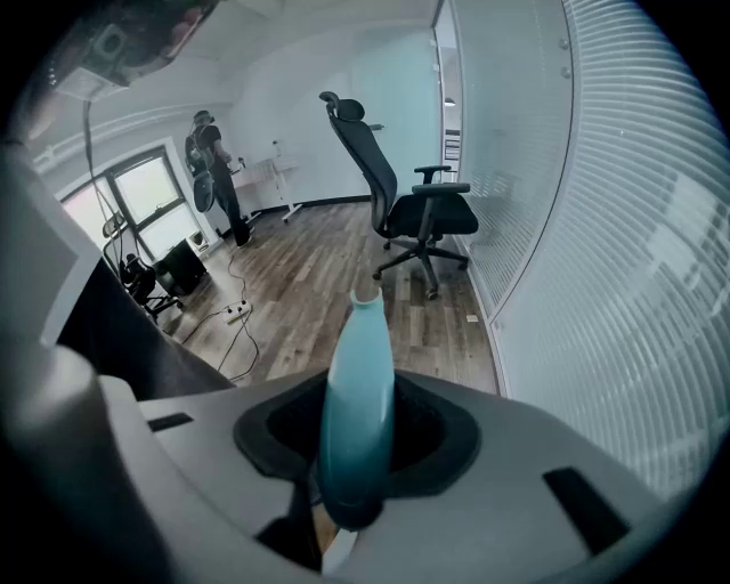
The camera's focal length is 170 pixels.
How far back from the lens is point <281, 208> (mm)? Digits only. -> 2933
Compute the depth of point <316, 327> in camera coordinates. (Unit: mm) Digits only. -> 1001
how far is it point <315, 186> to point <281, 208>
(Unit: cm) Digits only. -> 88.9
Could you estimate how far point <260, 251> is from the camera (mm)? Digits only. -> 1861
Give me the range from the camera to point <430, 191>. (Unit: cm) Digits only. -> 64.1
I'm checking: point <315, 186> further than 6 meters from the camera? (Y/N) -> N
